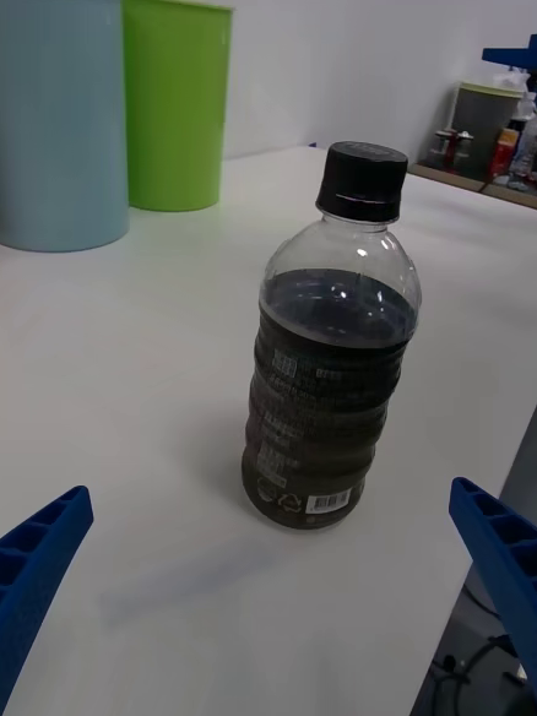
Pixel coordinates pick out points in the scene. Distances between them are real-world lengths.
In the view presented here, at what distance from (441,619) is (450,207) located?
2.320 feet

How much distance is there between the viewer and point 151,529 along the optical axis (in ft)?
0.805

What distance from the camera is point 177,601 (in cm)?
21.6

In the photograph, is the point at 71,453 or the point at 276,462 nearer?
the point at 276,462

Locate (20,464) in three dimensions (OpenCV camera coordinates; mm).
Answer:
(-139, 59, 270)

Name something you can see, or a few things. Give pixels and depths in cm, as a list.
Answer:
- bottle [334,369]: 19.2 cm

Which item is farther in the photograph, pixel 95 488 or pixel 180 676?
pixel 95 488

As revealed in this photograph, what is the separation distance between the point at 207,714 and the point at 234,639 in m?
0.029

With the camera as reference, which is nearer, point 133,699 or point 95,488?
point 133,699

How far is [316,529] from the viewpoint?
0.254m

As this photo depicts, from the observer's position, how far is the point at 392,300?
0.616ft

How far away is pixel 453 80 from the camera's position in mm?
1502

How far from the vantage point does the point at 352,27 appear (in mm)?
981

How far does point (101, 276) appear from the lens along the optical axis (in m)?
0.462

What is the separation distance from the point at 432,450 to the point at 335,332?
0.170m

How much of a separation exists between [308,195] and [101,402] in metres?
0.548

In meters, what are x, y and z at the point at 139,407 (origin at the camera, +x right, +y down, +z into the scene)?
(-0.085, 0.033, 0.317)

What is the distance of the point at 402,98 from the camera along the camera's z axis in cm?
129.9
